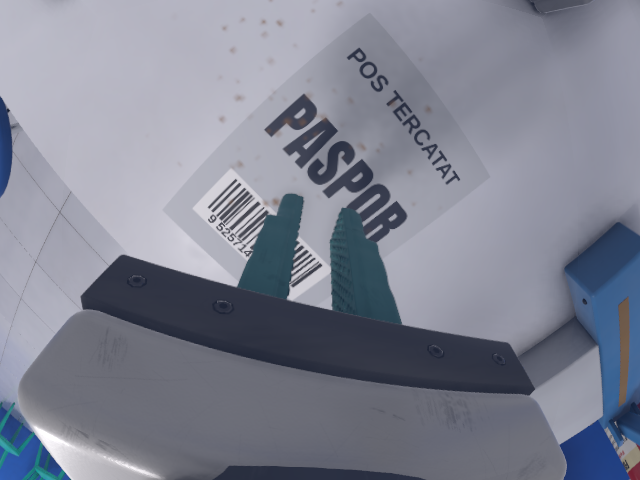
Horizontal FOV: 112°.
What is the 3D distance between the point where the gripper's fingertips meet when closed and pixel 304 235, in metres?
0.05

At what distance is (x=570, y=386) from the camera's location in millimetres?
255

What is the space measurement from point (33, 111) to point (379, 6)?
28.2 centimetres

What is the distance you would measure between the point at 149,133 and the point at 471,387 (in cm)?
23.4

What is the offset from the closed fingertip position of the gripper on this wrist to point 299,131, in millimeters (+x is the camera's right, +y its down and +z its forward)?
(-12, -59, 18)

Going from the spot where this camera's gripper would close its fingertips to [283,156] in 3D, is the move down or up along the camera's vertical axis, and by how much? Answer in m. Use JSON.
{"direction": "up", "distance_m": 0.044}

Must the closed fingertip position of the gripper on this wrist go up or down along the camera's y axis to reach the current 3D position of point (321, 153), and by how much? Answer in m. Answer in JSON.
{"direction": "up", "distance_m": 0.045}

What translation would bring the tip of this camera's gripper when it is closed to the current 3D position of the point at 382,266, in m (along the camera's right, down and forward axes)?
(0.026, 0.021, -0.056)

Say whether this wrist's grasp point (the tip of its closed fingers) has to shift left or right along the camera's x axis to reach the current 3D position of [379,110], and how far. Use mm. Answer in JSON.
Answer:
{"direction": "right", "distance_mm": 39}

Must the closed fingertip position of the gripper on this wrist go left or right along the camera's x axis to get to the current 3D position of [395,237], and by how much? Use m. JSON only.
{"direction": "right", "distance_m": 0.057}

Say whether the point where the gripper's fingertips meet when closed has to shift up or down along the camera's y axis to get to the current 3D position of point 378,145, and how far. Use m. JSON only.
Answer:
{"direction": "up", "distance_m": 0.051}

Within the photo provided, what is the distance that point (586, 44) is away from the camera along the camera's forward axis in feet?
0.53

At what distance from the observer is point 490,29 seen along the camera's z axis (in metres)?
0.17

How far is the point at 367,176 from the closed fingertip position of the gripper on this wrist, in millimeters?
55

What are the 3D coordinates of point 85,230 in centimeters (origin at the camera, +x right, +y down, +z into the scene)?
(-97.4, -3.9, 112.6)

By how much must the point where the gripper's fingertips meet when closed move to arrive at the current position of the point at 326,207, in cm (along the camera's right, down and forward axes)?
(0.6, -1.2, 4.1)

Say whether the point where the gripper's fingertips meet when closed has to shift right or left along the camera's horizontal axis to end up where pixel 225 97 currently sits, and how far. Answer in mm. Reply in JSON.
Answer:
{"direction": "left", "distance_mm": 60}

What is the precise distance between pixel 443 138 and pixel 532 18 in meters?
0.12

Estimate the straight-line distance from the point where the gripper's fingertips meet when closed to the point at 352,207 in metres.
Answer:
0.05

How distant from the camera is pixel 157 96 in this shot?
191 mm
